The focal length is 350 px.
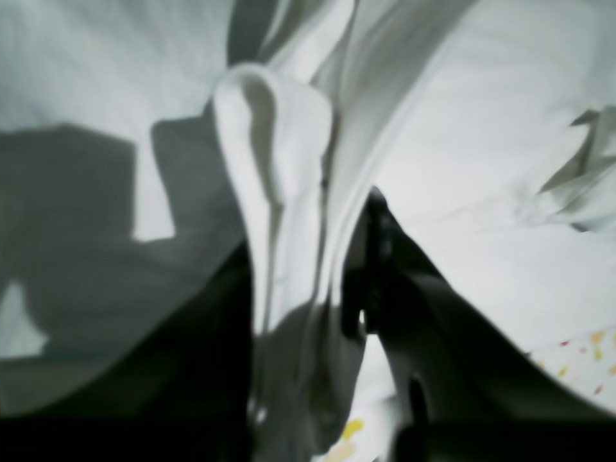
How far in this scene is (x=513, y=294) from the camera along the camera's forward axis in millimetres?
187

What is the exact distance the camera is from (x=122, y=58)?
0.495 ft

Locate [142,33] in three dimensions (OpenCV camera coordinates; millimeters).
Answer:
(-70, -84, 154)

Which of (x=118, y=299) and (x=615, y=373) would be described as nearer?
(x=118, y=299)

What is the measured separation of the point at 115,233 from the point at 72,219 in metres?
0.016

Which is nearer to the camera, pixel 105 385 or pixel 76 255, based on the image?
pixel 105 385

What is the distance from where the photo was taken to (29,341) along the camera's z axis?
0.131 meters

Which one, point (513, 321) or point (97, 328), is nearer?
point (97, 328)

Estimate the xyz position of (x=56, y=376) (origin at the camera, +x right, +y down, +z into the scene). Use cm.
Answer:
(-8.9, 5.2, 13.0)

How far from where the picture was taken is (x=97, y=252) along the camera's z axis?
5.49 inches

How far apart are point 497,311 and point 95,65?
222 millimetres

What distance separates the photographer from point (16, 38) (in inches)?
5.68

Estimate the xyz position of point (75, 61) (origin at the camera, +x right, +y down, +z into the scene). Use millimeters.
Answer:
(-92, -68, 146)

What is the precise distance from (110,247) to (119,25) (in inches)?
3.65

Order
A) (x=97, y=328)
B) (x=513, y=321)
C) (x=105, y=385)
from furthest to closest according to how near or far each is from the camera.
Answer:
(x=513, y=321) > (x=97, y=328) > (x=105, y=385)

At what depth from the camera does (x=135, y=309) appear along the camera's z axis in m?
0.137

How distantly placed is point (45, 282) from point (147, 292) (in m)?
0.035

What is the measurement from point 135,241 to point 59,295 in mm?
31

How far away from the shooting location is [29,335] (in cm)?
13.2

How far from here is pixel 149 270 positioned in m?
0.142

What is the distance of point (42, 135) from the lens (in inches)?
5.59

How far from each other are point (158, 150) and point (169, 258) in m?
0.045

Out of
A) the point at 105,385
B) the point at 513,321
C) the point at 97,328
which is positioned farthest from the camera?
the point at 513,321
